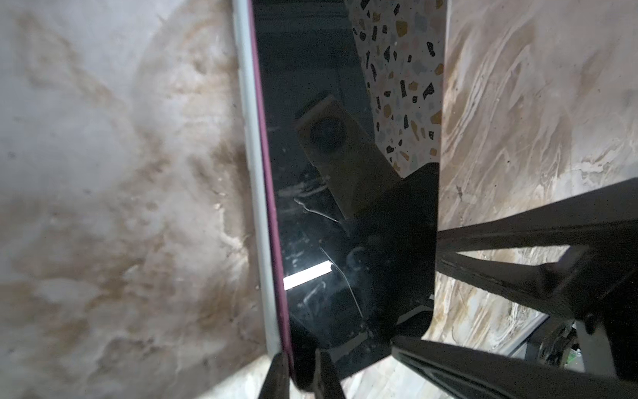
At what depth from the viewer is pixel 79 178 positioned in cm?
6.2

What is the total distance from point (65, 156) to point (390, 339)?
12.4 cm

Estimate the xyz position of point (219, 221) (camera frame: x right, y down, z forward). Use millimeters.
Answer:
(-32, 7, 82)

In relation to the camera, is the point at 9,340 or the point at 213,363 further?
the point at 213,363

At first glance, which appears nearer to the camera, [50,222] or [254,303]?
[50,222]

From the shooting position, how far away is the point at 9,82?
0.054 metres

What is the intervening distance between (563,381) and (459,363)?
25 mm

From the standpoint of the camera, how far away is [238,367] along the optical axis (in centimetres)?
9.4

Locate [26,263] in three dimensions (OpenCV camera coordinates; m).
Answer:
(-0.072, 0.014, 0.059)

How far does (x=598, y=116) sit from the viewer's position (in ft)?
0.721

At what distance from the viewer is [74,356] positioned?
0.067 meters

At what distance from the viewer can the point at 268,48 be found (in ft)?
0.252

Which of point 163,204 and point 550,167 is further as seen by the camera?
point 550,167

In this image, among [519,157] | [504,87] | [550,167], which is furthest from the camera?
[550,167]

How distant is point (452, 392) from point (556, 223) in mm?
70

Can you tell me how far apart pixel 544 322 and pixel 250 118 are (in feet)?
1.060

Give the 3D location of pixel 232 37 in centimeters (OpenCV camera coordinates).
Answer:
(-2.4, -4.2, 7.5)

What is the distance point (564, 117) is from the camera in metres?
0.191

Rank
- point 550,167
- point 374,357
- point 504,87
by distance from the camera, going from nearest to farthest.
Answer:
point 374,357, point 504,87, point 550,167

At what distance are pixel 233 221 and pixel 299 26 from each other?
0.058 m

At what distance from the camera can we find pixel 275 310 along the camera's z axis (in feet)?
0.305

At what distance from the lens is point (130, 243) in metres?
0.070

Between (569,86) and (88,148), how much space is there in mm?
256
